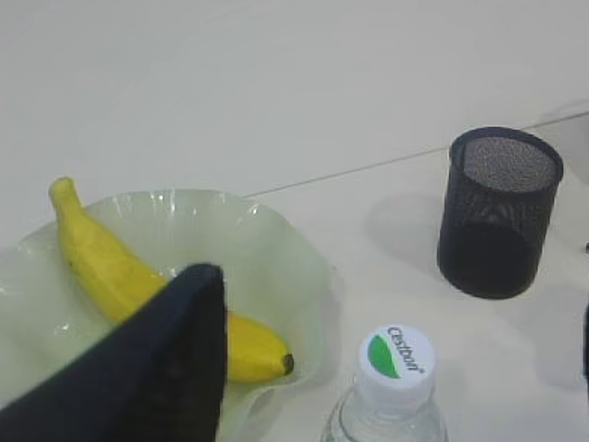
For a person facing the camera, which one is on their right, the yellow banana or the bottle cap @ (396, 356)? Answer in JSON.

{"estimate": "the yellow banana"}

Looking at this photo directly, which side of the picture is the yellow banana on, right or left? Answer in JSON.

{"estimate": "left"}

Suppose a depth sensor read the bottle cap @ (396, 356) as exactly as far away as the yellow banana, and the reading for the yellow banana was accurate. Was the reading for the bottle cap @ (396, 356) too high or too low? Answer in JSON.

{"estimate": "too high"}

